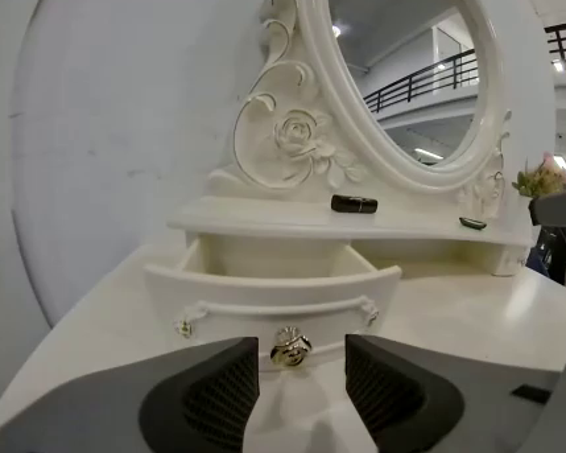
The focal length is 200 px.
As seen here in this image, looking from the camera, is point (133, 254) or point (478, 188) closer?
point (133, 254)

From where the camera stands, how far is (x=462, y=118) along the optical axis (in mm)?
2512

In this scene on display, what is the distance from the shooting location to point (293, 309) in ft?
0.331

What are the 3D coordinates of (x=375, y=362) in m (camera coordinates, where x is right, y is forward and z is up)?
(0.036, 0.065, -0.055)

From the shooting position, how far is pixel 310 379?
129 mm

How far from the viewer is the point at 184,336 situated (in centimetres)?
10.4

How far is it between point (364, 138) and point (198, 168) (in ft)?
0.851

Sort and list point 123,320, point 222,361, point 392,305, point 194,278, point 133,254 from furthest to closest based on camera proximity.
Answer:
1. point 133,254
2. point 392,305
3. point 123,320
4. point 194,278
5. point 222,361

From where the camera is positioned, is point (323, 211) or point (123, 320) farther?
point (323, 211)

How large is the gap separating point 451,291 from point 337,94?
1.158 ft

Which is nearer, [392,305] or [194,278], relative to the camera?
[194,278]

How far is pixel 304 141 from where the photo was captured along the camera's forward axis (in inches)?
10.14

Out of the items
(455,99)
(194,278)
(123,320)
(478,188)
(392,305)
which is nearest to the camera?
(194,278)

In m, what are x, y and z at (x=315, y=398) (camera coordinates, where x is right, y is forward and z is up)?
(0.021, 0.114, -0.124)

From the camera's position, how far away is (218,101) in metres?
0.273

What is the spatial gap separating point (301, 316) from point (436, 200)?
39.3cm

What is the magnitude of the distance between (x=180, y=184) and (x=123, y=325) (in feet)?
0.714

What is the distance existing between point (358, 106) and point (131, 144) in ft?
1.168

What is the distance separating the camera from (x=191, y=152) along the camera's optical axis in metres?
0.289

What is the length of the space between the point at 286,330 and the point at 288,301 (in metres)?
0.018

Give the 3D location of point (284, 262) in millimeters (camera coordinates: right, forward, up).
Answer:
(1, 194, -35)

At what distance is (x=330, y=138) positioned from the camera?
11.16 inches

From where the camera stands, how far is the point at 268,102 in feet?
0.830
